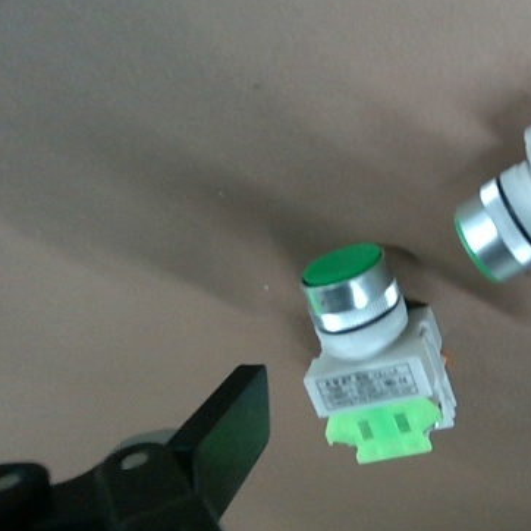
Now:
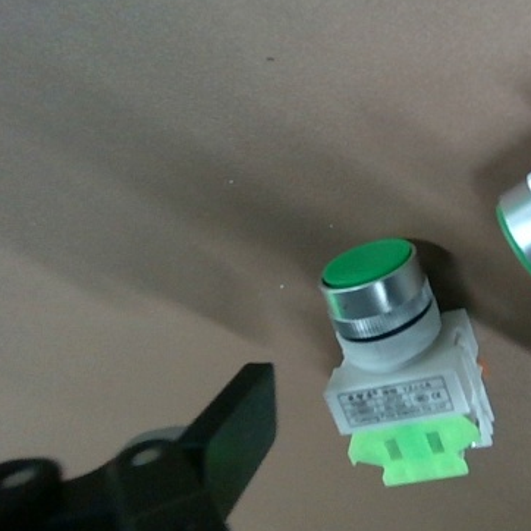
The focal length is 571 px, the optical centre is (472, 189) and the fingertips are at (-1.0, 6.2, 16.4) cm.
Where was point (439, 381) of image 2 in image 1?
[405, 367]
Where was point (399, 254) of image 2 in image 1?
[370, 257]
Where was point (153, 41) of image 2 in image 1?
[152, 69]
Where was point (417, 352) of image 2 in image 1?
[386, 342]
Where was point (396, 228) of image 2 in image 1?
[368, 232]
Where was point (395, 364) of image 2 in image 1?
[366, 353]
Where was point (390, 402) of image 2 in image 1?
[363, 387]
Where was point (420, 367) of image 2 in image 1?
[388, 355]
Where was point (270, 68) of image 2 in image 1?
[256, 93]
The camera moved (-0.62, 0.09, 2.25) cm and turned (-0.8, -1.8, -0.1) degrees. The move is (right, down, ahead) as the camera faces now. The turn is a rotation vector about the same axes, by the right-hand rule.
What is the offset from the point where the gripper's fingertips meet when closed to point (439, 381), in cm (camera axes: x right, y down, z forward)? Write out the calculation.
Match in image 1: (405, 367)
Lens distortion: small
Without the rotation = (405, 367) rotated by (0.8, 1.8, 0.1) degrees = (423, 358)
Disparity in y = 358 − 381 = -23 px
Pixels from centre = 358 − 189 = 169 px
Depth = (focal length × move down − pixels from centre × move ahead) ÷ disparity = (571 × 0.09 − 169 × 2.25) ÷ (-23) = (51.39 − 380.25) ÷ (-23) = -328.86 ÷ (-23) = 14.3 cm
Right of the camera = (x − centre x) × depth ÷ focal length = (439 − 472) × 14.3 ÷ 571 = -0.8 cm
Down from the camera = (y − centre y) × depth ÷ focal length = (381 − 189) × 14.3 ÷ 571 = 4.8 cm
Offset = (right, down, depth) − fingertips = (-0.8, 4.8, 14.3) − (-1.0, 6.2, 16.4) = (0.2, -1.4, -2.1) cm
Would closing now pinch that exact spot? maybe
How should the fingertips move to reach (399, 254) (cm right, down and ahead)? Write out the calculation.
Match in image 1: (370, 257)
Lens distortion: small
Without the rotation = (370, 257) rotated by (0.8, 1.8, 0.1) degrees = (388, 248)
Disparity in x = 388 − 399 = -11 px
Pixels from centre = 388 − 472 = -84 px
Depth = (focal length × move right − pixels from centre × move ahead) ÷ disparity = (571 × (-0.62) − (-84) × 2.25) ÷ (-11) = (-354.02 − (-189)) ÷ (-11) = -165.02 ÷ (-11) = 15.0 cm
Right of the camera = (x − centre x) × depth ÷ focal length = (399 − 472) × 15.0 ÷ 571 = -1.9 cm
Down from the camera = (y − centre y) × depth ÷ focal length = (254 − 189) × 15.0 ÷ 571 = 1.7 cm
Offset = (right, down, depth) − fingertips = (-1.9, 1.7, 15.0) − (-1.0, 6.2, 16.4) = (-0.9, -4.5, -1.4) cm
Would closing now pinch that exact spot? no
